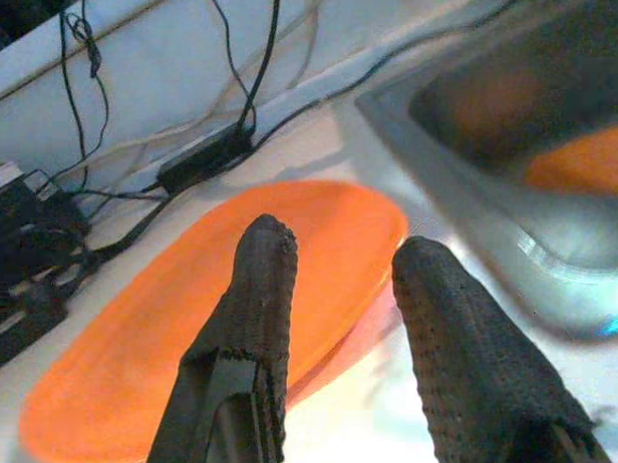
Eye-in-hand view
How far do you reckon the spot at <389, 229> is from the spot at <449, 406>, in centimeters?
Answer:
Roughly 15.4 centimeters
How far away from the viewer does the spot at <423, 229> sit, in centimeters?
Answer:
Roughly 22.0 centimeters
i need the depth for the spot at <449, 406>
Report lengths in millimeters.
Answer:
Roughly 66 millimeters
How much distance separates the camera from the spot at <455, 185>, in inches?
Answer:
Roughly 9.4 inches
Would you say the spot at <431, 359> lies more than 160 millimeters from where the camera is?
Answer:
Nope
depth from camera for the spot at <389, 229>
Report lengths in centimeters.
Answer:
Roughly 21.6 centimeters
